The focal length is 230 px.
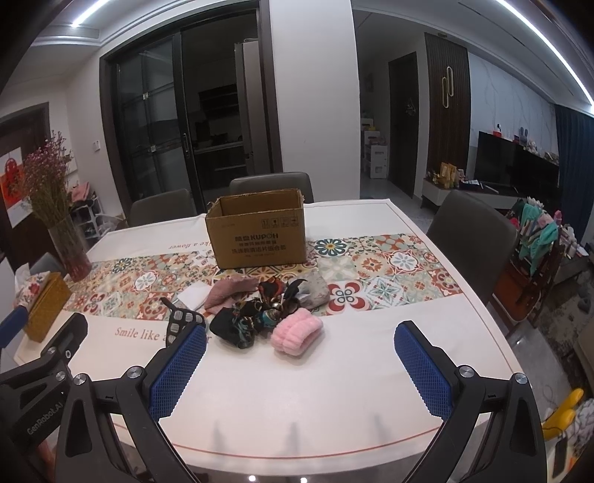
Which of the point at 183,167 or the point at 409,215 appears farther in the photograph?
the point at 409,215

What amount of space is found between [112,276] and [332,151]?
5.074 feet

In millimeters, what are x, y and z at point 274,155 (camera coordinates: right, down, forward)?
(-191, -732, 1556)

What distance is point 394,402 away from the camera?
0.274 meters

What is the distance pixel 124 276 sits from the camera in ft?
1.903

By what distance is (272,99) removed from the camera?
131.7cm

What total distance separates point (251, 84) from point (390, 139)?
267.7 cm

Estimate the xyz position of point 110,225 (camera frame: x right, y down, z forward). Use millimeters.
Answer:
(-1761, -285, 1569)

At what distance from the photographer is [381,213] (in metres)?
0.808

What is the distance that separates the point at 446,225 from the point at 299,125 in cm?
122.1

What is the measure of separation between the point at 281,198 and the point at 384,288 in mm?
363

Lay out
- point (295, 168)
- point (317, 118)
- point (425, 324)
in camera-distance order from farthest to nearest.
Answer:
point (295, 168) → point (317, 118) → point (425, 324)

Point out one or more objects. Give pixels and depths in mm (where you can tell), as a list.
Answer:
- dusty-pink cloth (230, 292): 460 mm
- grey cloth (316, 290): 462 mm
- white tablecloth (297, 401): 294 mm
- dark printed scarf (277, 294): 457 mm
- black-and-white patterned mitt (182, 321)
- open cardboard box (258, 232): 519 mm

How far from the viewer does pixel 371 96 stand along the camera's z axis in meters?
3.254

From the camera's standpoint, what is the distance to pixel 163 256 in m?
0.663

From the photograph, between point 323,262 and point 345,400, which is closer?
point 345,400

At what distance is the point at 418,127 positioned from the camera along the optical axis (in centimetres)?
233.3

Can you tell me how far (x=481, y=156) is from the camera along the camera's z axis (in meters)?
2.053
